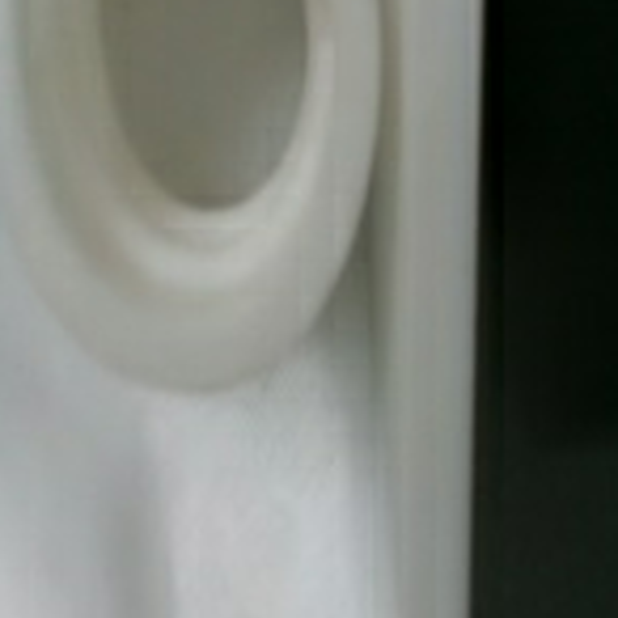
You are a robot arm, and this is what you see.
From where the picture was taken, the spot at pixel <260, 590> is about 10.2cm away.
The camera sees the spot at pixel <213, 467> at a depth of 9.8cm.
The direct distance between the spot at pixel <370, 69> and the spot at pixel <289, 505> works out to 3.9cm.
